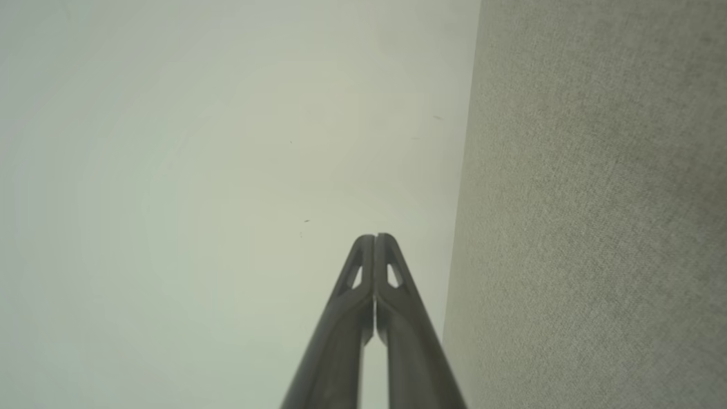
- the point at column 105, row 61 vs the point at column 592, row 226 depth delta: 23cm
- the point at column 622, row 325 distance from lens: 16cm
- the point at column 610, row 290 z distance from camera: 16cm
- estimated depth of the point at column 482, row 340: 35cm
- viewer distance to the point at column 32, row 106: 43cm
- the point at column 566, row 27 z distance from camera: 20cm
